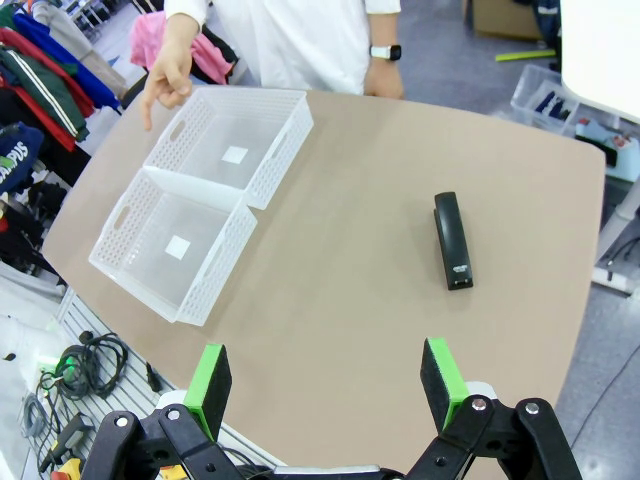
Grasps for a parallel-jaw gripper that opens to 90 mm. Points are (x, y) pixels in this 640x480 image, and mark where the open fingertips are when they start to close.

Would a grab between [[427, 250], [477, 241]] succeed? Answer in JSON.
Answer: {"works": true}

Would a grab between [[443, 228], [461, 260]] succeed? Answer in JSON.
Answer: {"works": false, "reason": "too_narrow"}

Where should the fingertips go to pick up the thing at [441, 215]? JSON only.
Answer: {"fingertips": [[433, 246], [471, 240]]}

